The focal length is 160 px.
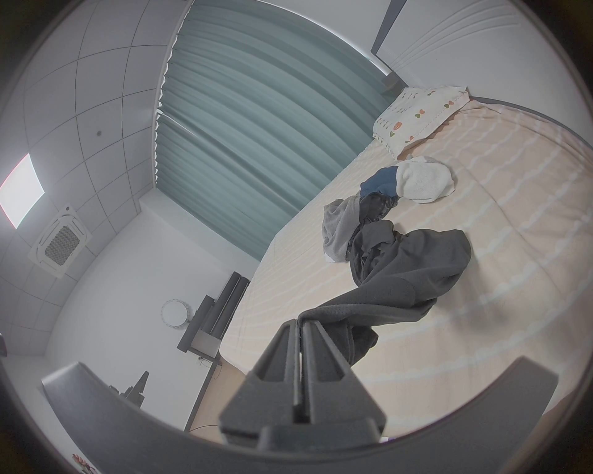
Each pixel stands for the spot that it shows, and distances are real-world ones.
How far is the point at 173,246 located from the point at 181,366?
2.175 metres

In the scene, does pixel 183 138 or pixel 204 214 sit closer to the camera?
pixel 183 138

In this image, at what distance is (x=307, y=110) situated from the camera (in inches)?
48.70

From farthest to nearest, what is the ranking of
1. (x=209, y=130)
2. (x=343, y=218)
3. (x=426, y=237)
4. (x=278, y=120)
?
(x=209, y=130) → (x=278, y=120) → (x=343, y=218) → (x=426, y=237)

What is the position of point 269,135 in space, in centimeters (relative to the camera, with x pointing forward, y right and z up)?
(149.2, -27.3, 106.3)

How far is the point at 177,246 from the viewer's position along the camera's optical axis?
2.657 meters

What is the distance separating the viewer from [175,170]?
214.1cm

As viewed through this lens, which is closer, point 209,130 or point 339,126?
point 339,126

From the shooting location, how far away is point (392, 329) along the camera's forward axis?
25.2 cm

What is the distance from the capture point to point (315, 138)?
4.609 ft

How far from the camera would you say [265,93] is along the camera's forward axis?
1184 millimetres

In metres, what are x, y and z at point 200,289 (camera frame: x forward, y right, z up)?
(2.615, -1.764, -0.963)

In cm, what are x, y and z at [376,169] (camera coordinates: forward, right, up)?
(71.2, 40.1, 34.0)

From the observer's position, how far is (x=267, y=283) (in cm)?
108.6

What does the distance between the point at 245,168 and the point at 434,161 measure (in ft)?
6.359

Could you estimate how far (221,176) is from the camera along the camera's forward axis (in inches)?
79.55

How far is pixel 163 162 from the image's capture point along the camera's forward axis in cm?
207.3

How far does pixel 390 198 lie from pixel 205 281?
3.170 metres

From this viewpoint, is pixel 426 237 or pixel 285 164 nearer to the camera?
pixel 426 237

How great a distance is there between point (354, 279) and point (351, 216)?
7.57 inches

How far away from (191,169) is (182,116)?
79.2 centimetres

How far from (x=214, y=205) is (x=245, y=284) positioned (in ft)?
5.060

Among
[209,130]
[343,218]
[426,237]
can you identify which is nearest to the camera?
[426,237]
